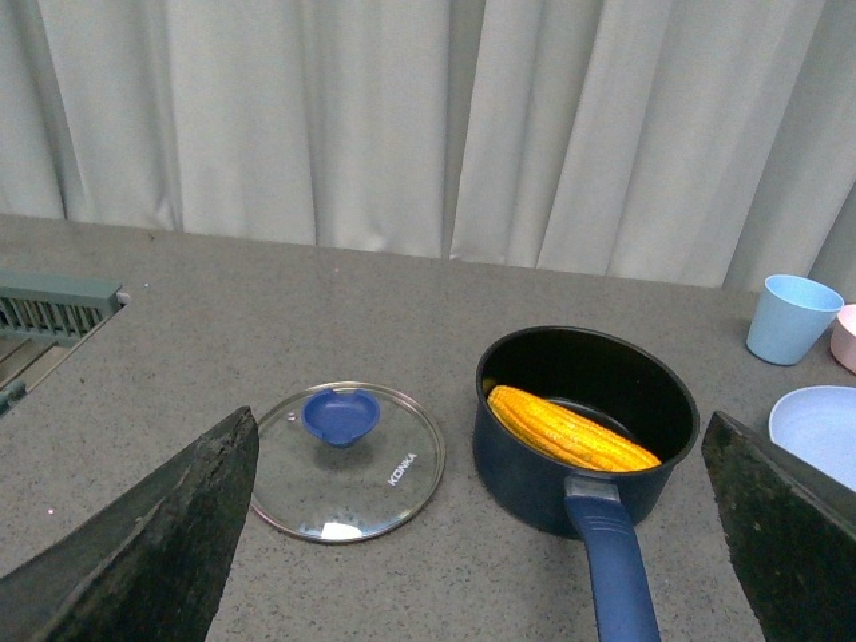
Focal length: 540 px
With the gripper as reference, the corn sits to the right.
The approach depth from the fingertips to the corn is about 23.5 cm.
